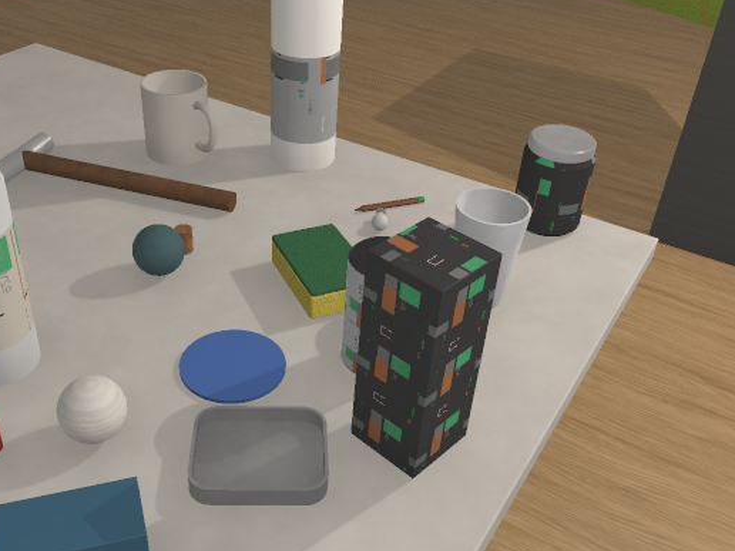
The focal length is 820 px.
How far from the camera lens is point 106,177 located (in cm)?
100.6

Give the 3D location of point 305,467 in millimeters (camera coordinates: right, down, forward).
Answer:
(-51, 157, 670)

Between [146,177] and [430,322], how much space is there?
54.6cm

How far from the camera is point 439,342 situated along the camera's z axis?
59.6 centimetres

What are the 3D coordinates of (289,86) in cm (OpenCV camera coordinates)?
(-9.8, -23.8, 102.7)

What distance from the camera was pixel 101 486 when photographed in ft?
1.860

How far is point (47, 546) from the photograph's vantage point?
0.524 meters

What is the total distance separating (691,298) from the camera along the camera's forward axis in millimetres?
1997

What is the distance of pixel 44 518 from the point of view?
21.28 inches

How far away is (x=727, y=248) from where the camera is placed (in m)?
2.110

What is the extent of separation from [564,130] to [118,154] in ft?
1.900

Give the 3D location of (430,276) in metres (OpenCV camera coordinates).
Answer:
(0.044, 0.001, 0.578)

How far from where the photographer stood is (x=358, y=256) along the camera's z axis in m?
0.715

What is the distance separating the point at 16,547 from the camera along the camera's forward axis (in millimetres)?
521

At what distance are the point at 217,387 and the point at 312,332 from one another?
4.86 inches
